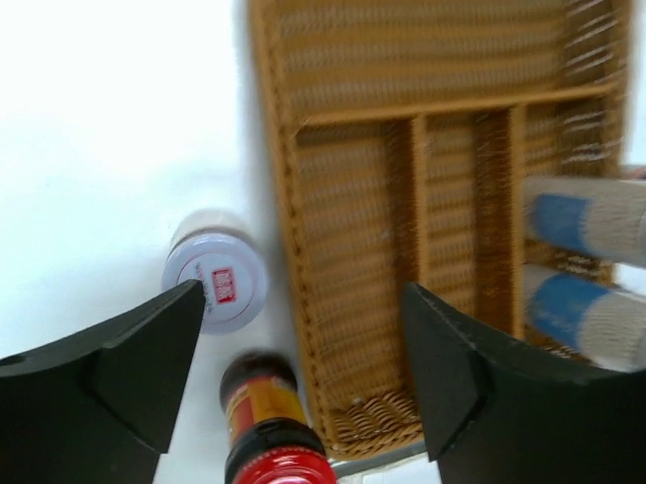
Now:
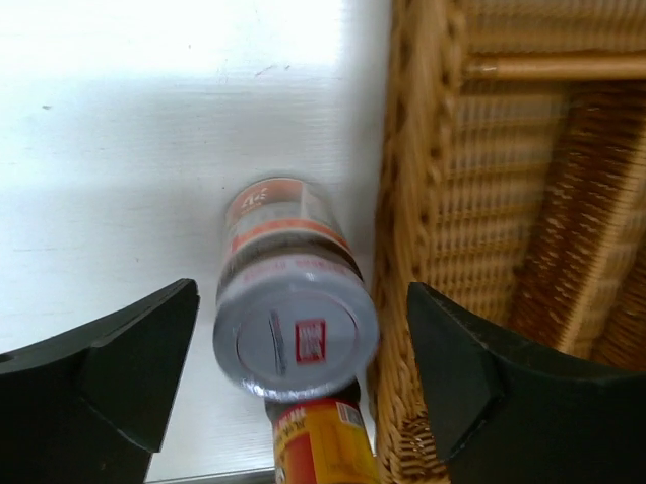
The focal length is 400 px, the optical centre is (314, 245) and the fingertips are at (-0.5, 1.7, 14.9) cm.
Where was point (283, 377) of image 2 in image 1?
[210, 316]
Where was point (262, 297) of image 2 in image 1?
[189, 256]
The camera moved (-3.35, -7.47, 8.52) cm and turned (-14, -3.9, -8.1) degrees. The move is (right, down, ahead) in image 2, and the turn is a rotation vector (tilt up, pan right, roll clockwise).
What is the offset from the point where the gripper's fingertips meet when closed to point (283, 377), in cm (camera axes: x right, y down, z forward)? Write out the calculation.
Match in image 1: (210, 316)
Lens distortion: small
With the camera's turn undone = (210, 316) rotated by (14, 3.9, 8.1) degrees = (238, 204)
Shift in y = 204 − 377 = -173 px
Pixels from centre = 204 − 245 = -41 px
Depth = (focal length × move down − pixels from centre × move ahead) / shift = (400 × (-7.47) − (-41) × 8.52) / (-173) = (-2988 − (-349.32)) / (-173) = -2638.68 / (-173) = 15.3 cm
Right of the camera = (x − centre x) × depth / focal length = (283 − 314) × 15.3 / 400 = -1.2 cm
Down from the camera = (y − centre y) × depth / focal length = (377 − 245) × 15.3 / 400 = 5.0 cm
From the fingertips = (right, down, depth) − fingertips = (-1.2, 5.0, 15.3) − (-0.5, 1.7, 14.9) = (-0.7, 3.3, 0.4) cm
Would the fingertips close on that exact spot? no
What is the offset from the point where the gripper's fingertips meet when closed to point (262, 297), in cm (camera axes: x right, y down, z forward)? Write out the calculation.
Match in image 1: (189, 256)
Lens distortion: small
With the camera's turn undone = (189, 256) rotated by (14, 3.9, 8.1) degrees = (222, 142)
Shift in y = 142 − 297 = -155 px
Pixels from centre = 142 − 245 = -103 px
Depth = (focal length × move down − pixels from centre × move ahead) / shift = (400 × (-7.47) − (-103) × 8.52) / (-155) = (-2988 − (-877.56)) / (-155) = -2110.44 / (-155) = 13.6 cm
Right of the camera = (x − centre x) × depth / focal length = (262 − 314) × 13.6 / 400 = -1.8 cm
Down from the camera = (y − centre y) × depth / focal length = (297 − 245) × 13.6 / 400 = 1.8 cm
From the fingertips = (right, down, depth) − fingertips = (-1.8, 1.8, 13.6) − (-0.5, 1.7, 14.9) = (-1.3, 0.1, -1.3) cm
Would the fingertips close on that exact spot? yes
